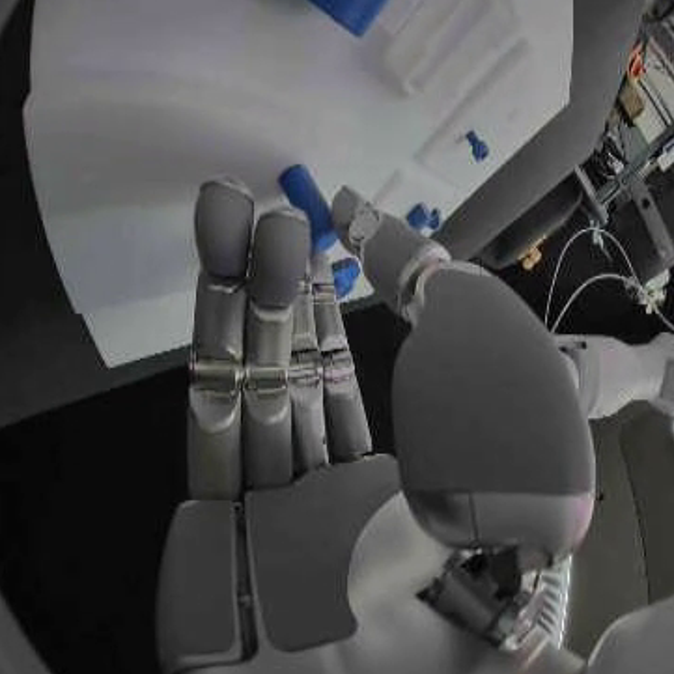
The camera's distance to the point at <454, 221> is greater than its distance to the point at <269, 49> by 0.272 m.
The z-distance from the camera to the short blue peg at <310, 202> is 0.113 m.
As the crow flies, the short blue peg at <310, 202> to the point at <365, 98> is 0.056 m.
Of the point at <549, 111> and the point at <365, 98>, the camera is closer to the point at <365, 98>.
The additional distance from the camera to the point at <460, 180>, beyond the point at <290, 185>, is 0.108 m.
The 3D distance between the point at <290, 185> and the point at <454, 221> comes to 0.317 m.
The range from the camera to the point at <469, 73> is 0.108 m.
